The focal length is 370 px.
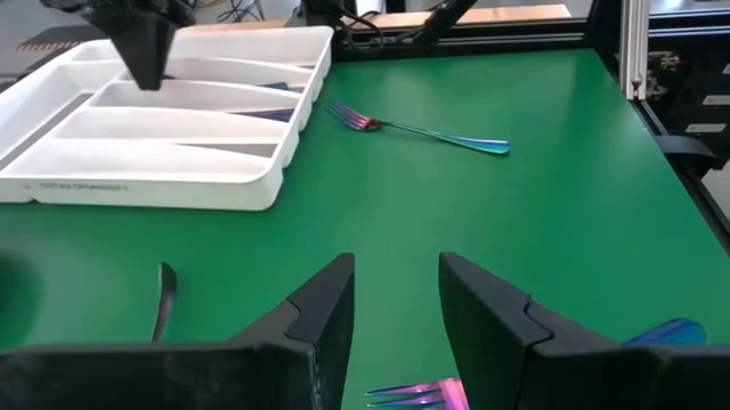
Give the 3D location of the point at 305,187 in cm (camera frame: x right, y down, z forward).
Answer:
(-5.9, -2.0, 34.8)

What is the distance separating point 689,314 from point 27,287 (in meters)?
0.481

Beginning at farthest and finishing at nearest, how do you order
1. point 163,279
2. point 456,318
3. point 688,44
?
point 688,44
point 163,279
point 456,318

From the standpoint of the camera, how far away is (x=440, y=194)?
322mm

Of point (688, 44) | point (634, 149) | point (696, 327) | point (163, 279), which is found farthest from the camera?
point (688, 44)

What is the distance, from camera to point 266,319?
6.7 centimetres

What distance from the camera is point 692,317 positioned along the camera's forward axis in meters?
0.224

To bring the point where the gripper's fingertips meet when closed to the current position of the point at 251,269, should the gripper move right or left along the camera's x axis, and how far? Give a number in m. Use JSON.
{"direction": "left", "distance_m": 0.101}

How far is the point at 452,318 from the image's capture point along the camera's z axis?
3.73 inches

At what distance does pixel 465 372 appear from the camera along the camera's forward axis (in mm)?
87

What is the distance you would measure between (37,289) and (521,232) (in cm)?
39.0

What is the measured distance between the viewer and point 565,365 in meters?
0.051

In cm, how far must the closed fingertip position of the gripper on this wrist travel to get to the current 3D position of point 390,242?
18.3

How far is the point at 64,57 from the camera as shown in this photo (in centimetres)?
50.9

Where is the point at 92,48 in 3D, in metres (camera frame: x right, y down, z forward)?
(-0.393, -0.229, 0.523)

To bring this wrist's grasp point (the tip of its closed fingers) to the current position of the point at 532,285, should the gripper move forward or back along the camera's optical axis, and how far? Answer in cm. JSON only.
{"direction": "forward", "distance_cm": 14.2}

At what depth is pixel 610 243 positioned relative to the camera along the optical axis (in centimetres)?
26.8

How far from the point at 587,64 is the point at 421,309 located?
385 mm

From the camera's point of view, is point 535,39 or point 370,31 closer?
point 535,39

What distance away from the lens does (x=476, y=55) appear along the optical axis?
0.490 m

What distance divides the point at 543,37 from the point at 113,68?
1.903ft

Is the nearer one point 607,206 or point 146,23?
point 607,206

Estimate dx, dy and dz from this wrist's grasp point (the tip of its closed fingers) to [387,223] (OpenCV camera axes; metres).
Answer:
(0.006, -0.007, 0.196)

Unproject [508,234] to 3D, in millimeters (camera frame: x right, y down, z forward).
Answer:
(108, 20, 284)

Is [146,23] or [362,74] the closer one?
[146,23]

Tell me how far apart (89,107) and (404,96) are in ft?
1.165

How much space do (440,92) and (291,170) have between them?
0.660ft
